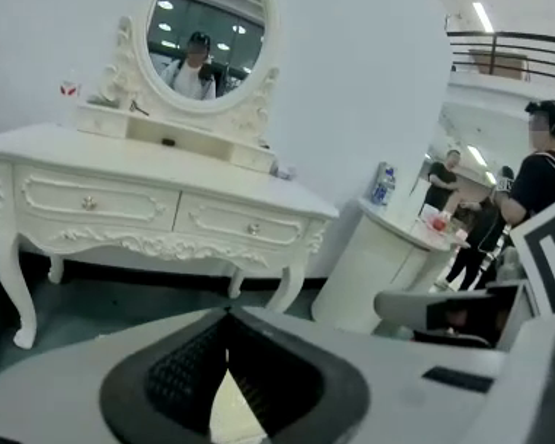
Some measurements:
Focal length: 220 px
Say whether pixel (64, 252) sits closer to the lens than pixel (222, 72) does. Yes.
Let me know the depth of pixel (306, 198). About 0.714 m.
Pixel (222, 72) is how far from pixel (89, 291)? About 1.149 m.
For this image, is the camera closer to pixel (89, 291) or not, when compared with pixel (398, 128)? Yes.
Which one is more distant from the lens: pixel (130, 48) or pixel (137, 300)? Pixel (137, 300).
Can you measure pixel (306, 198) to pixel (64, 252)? About 0.702 m.
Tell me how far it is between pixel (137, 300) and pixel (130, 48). About 1.084 m.
